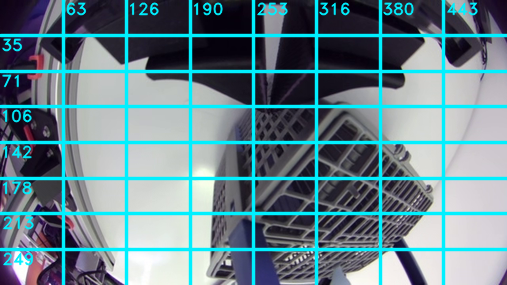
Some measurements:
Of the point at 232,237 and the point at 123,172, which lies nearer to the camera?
the point at 232,237
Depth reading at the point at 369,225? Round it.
12 cm
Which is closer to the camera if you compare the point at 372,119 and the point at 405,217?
the point at 405,217
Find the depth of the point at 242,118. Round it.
18 cm
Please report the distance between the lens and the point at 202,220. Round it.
25 cm
